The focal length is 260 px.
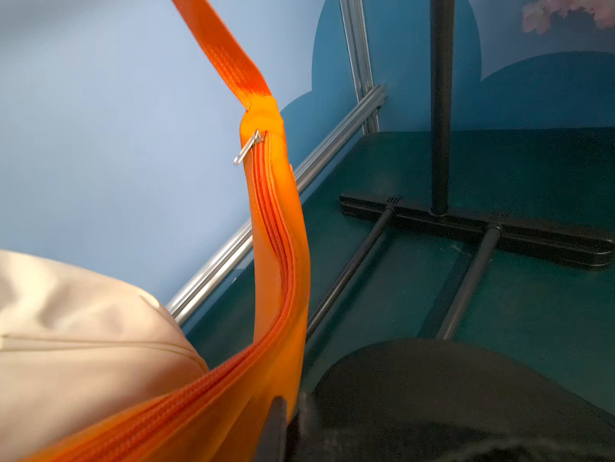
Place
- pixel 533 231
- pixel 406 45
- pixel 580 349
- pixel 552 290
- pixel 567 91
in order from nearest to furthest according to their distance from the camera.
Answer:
pixel 580 349 → pixel 552 290 → pixel 533 231 → pixel 567 91 → pixel 406 45

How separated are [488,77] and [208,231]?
0.632 metres

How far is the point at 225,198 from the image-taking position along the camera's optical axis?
49.3 centimetres

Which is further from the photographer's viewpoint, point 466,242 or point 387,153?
point 387,153

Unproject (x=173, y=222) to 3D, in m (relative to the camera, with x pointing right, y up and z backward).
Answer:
(-0.223, 0.013, -0.428)

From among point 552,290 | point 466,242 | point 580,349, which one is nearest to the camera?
point 580,349

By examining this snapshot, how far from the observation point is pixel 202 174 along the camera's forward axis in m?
0.449

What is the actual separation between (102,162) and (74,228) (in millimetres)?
89

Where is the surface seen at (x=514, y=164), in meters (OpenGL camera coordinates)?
(0.373, 0.111, -0.512)

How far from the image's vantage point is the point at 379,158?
2.140ft

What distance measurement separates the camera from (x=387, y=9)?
24.19 inches

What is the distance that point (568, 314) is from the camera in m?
0.316

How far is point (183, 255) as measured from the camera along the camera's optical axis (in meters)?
0.452

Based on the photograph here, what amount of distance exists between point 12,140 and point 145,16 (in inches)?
8.43

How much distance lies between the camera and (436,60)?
320 millimetres

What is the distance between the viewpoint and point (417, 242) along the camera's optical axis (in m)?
0.450

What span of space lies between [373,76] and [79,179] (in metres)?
0.677

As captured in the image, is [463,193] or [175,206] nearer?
[175,206]

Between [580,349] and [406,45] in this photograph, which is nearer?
[580,349]

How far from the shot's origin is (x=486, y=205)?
0.463 metres

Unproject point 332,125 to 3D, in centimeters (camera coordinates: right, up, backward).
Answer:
(6.0, 24.2, -67.8)

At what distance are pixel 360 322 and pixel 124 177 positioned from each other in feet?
1.278

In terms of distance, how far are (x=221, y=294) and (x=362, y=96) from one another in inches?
23.18
